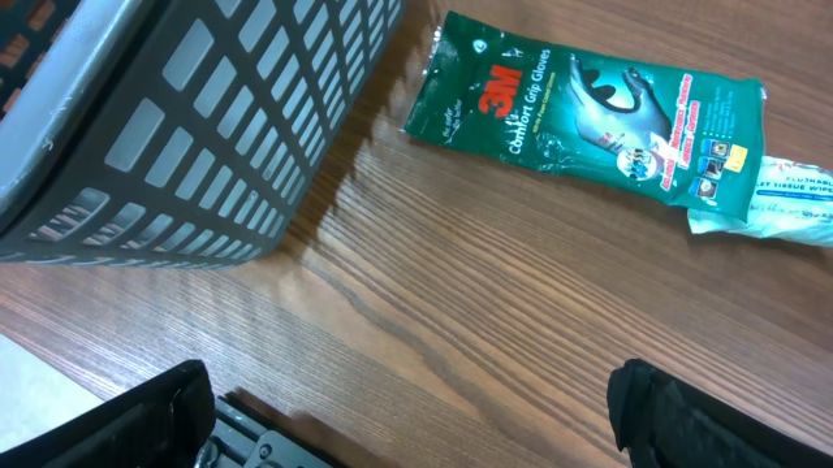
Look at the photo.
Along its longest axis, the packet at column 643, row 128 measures 299mm.
